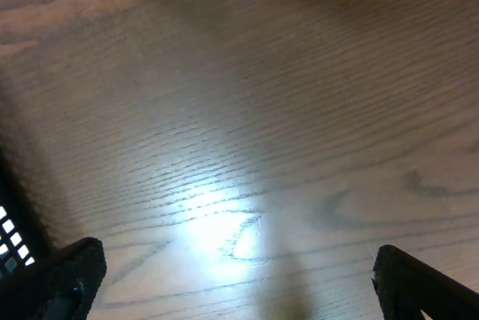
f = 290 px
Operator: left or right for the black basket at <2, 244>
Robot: left
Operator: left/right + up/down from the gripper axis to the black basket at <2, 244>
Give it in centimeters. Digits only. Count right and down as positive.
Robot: [-17.6, 7.5]
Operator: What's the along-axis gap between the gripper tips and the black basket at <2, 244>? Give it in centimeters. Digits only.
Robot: 9.4
